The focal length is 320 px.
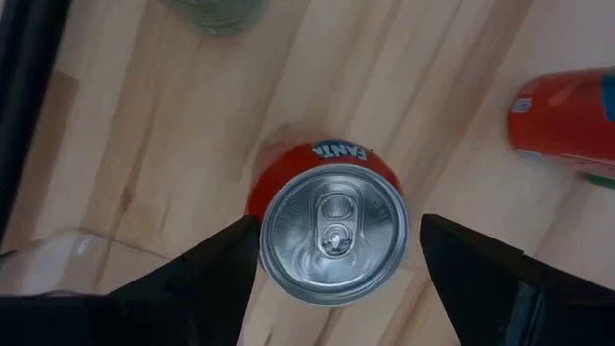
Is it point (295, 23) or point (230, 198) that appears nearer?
point (295, 23)

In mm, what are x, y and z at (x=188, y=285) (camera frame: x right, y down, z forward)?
(-23, 22, 61)

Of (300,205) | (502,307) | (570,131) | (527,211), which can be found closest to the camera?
(502,307)

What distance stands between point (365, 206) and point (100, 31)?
0.197 meters

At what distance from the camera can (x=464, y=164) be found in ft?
0.795

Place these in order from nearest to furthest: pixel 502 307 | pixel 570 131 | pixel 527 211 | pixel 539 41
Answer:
1. pixel 502 307
2. pixel 570 131
3. pixel 539 41
4. pixel 527 211

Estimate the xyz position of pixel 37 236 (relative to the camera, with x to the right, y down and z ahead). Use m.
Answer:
(-0.186, 0.044, 0.216)

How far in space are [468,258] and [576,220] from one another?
0.267 meters

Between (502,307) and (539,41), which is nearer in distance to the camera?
(502,307)

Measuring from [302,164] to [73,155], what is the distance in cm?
18.2

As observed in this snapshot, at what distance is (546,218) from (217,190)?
0.877 ft

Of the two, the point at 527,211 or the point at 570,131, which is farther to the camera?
the point at 527,211

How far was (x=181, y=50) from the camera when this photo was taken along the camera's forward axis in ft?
0.662

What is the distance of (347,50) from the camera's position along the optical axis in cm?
21.4

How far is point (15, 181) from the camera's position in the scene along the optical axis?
20.3cm

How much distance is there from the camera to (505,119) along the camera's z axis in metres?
0.238

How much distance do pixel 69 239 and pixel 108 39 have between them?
13.8 centimetres

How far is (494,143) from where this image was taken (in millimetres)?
241

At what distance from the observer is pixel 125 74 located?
7.92 inches

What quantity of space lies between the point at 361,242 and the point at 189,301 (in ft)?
0.217

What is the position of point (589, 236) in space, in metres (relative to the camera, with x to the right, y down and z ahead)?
(0.244, 0.055, 0.271)

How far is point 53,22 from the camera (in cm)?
18.5

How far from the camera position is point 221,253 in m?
0.075
